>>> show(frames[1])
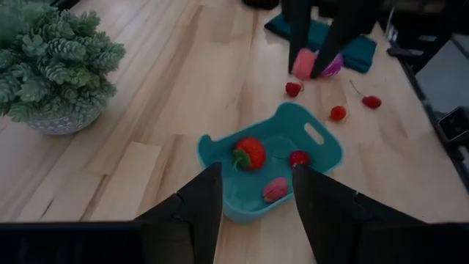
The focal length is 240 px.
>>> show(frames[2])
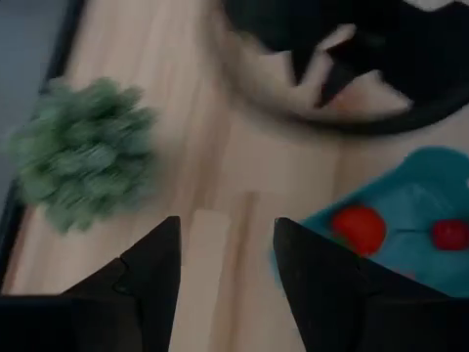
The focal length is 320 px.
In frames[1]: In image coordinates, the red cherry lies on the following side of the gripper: right.
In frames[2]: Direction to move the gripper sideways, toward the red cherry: right.
